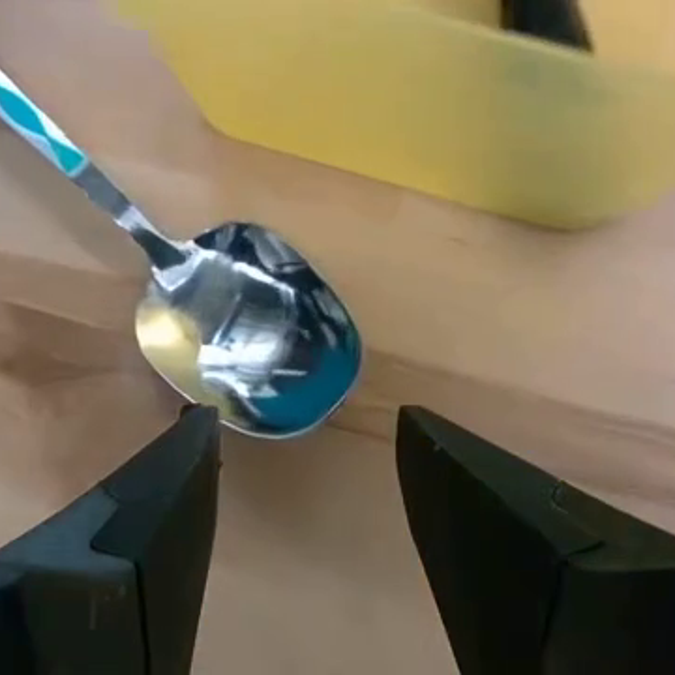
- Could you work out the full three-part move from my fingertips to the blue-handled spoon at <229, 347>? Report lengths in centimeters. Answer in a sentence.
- The displacement from the fingertips to the blue-handled spoon at <229, 347> in the end-effector frame is 1.8 cm to the left, 0.6 cm up and 2.7 cm forward.
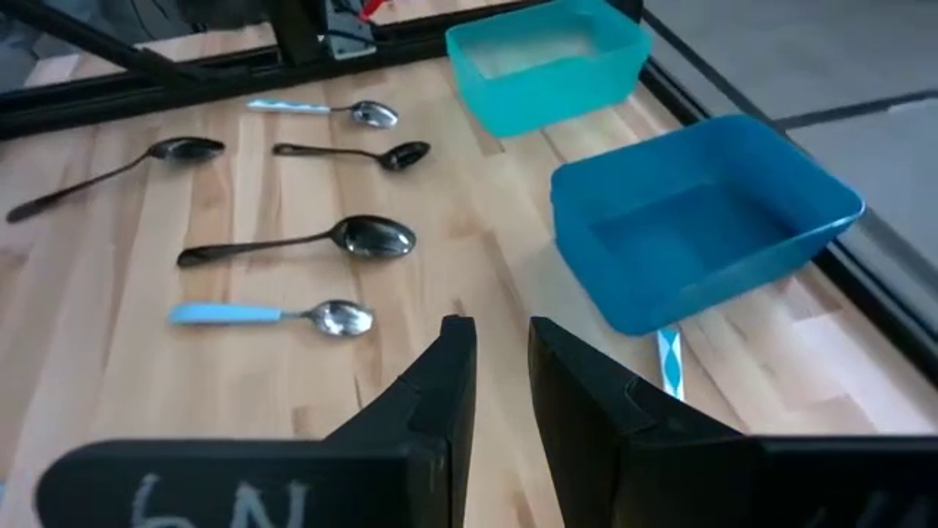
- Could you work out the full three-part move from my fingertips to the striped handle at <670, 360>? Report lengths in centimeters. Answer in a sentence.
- The displacement from the fingertips to the striped handle at <670, 360> in the end-effector frame is 12.3 cm to the right, 11.5 cm down and 17.3 cm forward.
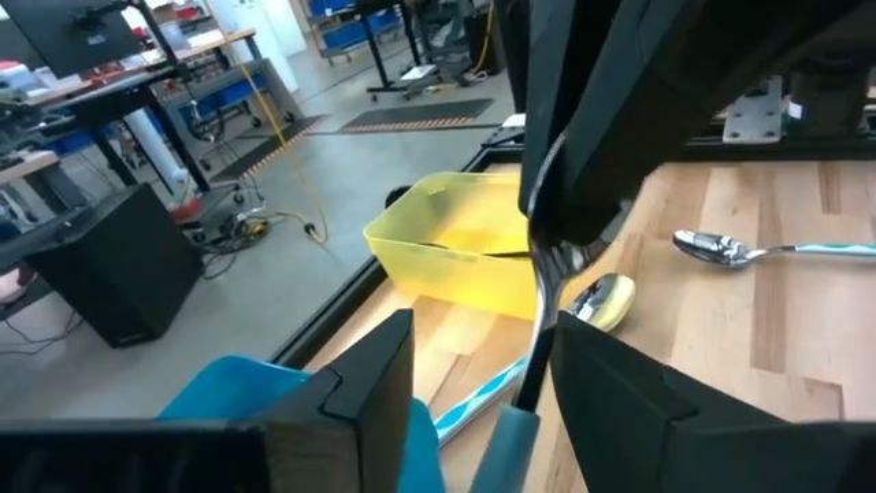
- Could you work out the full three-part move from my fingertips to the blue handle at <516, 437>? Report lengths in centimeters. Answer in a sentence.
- The displacement from the fingertips to the blue handle at <516, 437> in the end-effector frame is 0.4 cm to the right, 0.7 cm down and 3.0 cm back.
